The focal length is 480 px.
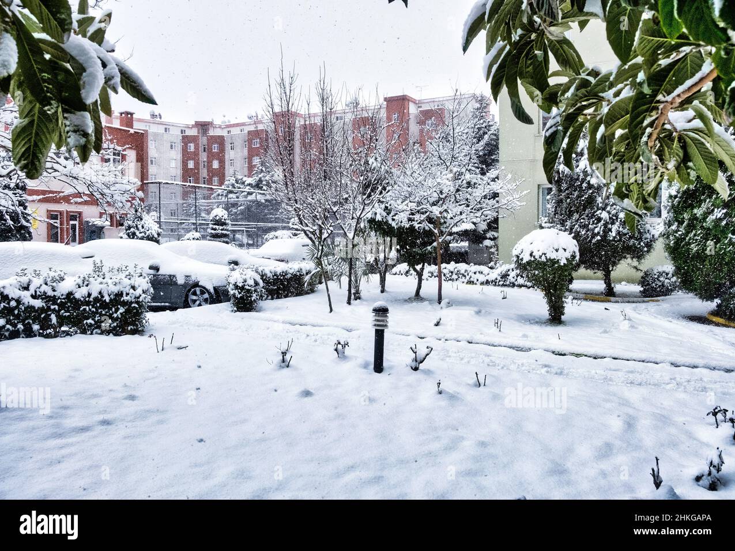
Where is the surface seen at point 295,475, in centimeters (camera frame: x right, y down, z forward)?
(-46, 126, 303)

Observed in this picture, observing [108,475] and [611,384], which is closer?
[108,475]

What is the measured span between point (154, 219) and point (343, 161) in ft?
41.7

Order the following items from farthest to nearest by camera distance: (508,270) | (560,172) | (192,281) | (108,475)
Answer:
(508,270)
(560,172)
(192,281)
(108,475)

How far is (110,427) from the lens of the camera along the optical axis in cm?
359

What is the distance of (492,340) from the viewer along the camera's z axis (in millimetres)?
7051

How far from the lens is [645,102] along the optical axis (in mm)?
1292

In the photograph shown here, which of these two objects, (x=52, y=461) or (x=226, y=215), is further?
(x=226, y=215)

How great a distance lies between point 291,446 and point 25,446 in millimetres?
1765

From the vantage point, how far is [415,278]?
1740 cm

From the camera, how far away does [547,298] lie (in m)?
8.91

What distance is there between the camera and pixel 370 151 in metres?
10.9

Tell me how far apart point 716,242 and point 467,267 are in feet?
30.0

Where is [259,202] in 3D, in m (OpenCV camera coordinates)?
(-6.77, -4.59, 29.88)

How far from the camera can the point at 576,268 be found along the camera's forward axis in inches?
409

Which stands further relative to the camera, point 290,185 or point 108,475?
point 290,185

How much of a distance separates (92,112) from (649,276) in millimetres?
14776

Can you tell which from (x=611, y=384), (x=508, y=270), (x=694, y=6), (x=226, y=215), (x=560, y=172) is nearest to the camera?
(x=694, y=6)

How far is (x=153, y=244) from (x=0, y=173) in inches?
222

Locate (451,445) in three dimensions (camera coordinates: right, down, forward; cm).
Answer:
(62, 126, 355)

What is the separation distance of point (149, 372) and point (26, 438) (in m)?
1.69

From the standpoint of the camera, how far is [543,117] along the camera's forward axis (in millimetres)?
16776

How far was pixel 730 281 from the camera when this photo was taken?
340 inches
